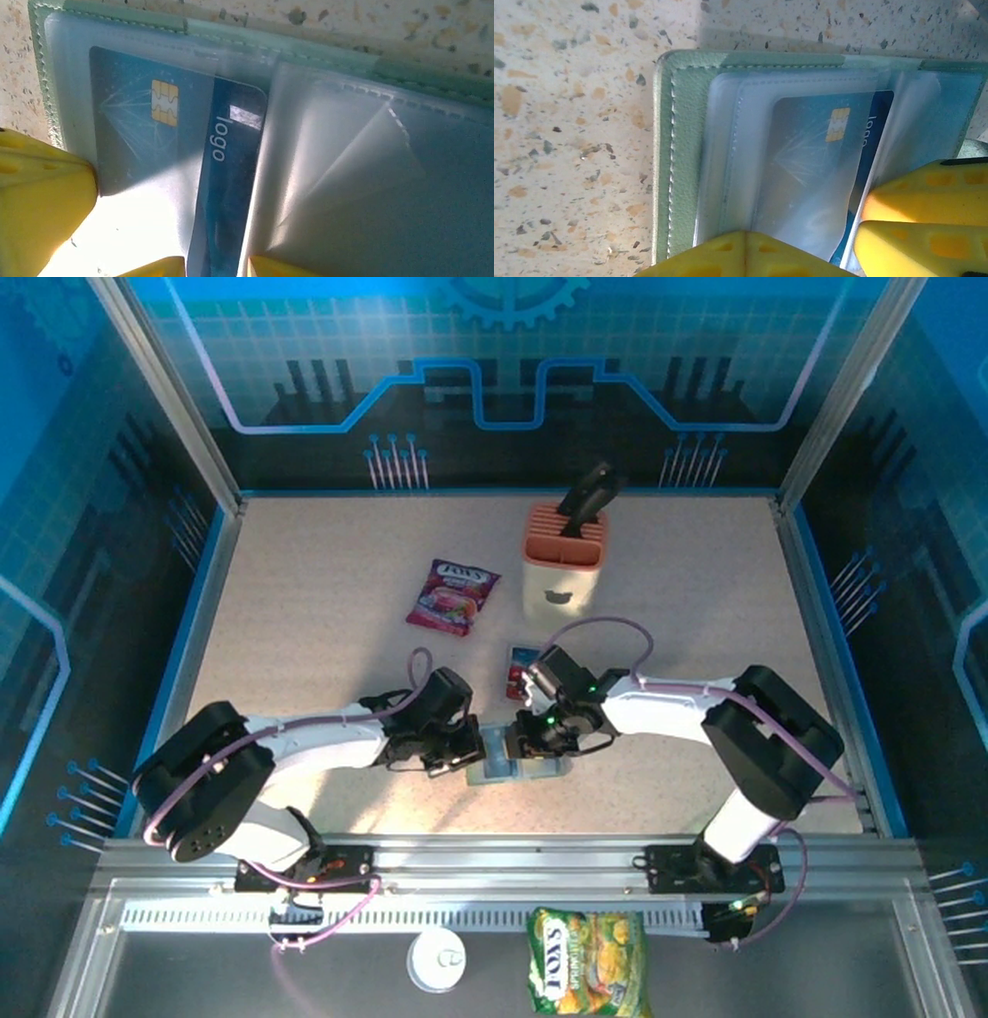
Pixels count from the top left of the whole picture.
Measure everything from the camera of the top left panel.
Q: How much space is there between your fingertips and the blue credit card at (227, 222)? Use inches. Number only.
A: 0.6
